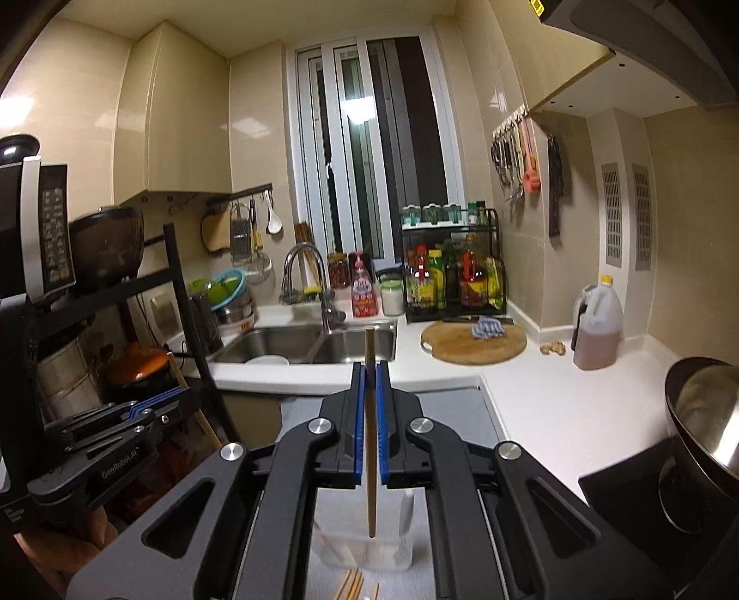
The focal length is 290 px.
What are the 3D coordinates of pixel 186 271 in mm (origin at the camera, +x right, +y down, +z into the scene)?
(-880, -147, 1155)

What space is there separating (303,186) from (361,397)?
4.411 ft

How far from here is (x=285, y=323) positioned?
4.190 feet

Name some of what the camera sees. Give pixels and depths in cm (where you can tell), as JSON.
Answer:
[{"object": "white utensil", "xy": [406, 508], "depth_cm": 25.3}, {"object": "pale tan chopstick", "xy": [370, 439]}]

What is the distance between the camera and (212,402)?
793mm

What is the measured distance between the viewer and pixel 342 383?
0.74m

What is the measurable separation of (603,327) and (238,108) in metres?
1.72

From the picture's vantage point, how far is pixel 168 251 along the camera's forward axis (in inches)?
25.24

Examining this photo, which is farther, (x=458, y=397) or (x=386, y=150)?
(x=386, y=150)

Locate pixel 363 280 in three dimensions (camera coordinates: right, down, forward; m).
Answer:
(-0.023, -0.091, 1.187)

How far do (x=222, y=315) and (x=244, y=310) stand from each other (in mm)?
108

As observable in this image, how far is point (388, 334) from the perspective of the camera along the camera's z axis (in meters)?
1.10

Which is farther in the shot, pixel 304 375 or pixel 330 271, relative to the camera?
pixel 330 271

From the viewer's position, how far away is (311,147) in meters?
1.23

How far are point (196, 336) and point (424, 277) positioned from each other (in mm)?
822

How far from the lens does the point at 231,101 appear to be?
106.3 centimetres

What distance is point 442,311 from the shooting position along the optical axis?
1.10m

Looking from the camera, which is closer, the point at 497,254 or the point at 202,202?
the point at 497,254
